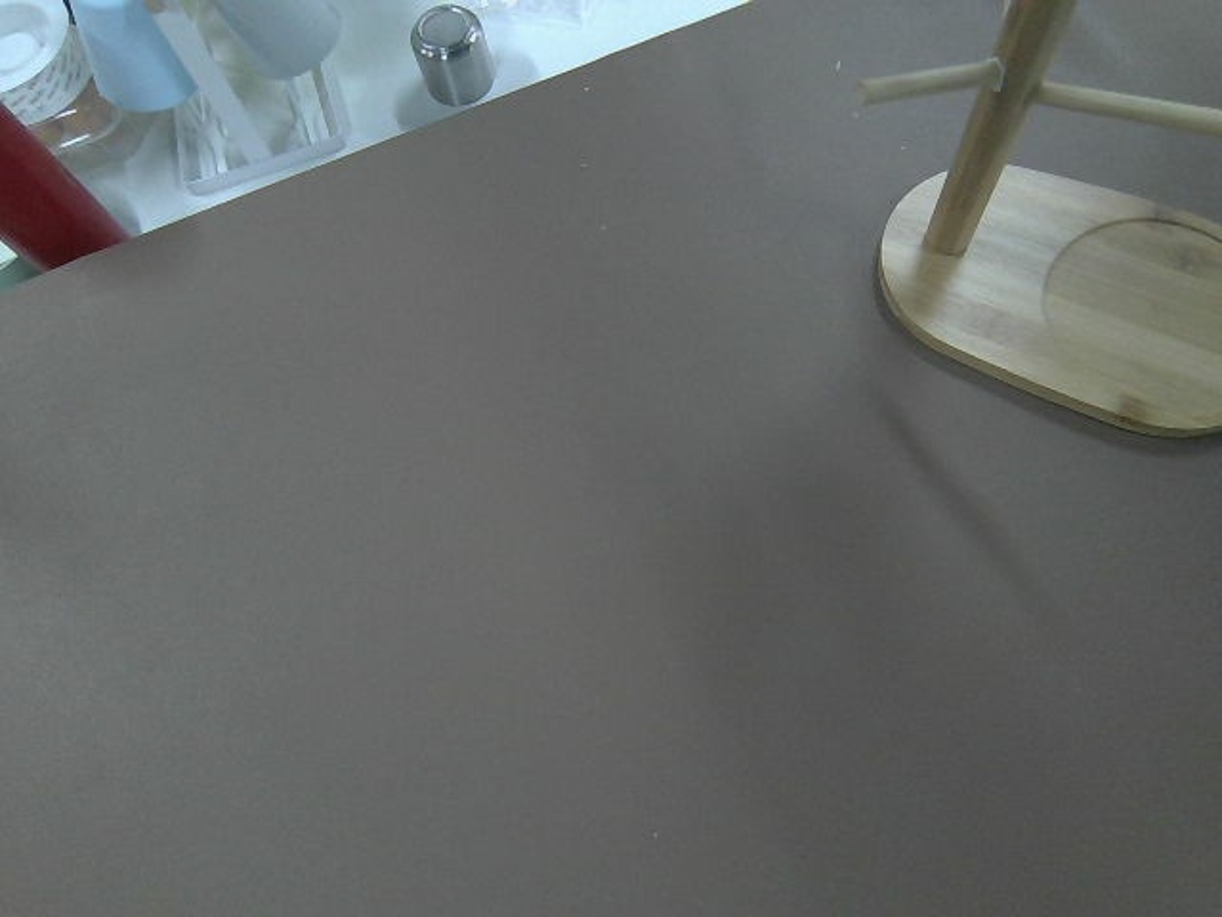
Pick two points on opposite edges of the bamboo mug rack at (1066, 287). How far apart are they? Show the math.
True span: about 16.6 cm
Opposite edges: (892, 217), (1198, 217)
Span in the image = 1198 - 892 = 306 px
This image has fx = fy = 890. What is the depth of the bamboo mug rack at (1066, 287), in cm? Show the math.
Depth = focal length * true span / span in the image = 890 * 16.6 / 306 = 48.3 cm
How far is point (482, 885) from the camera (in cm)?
40.0
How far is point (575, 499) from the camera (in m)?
0.469
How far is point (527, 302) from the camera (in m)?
0.519
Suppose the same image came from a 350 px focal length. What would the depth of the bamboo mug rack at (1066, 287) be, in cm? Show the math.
Depth = focal length * true span / span in the image = 350 * 16.6 / 306 = 19.0 cm
